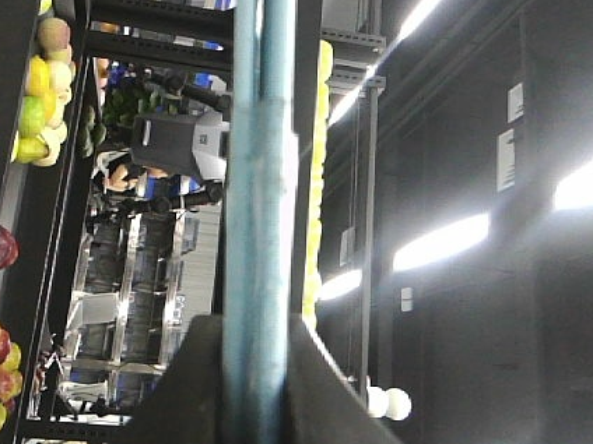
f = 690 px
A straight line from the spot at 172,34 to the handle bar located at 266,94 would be two hundred three centimetres long.
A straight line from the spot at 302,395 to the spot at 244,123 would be four centimetres long.
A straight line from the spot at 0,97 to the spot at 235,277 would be one hundred ten centimetres long.
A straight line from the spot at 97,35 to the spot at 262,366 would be one hundred ninety-six centimetres long.
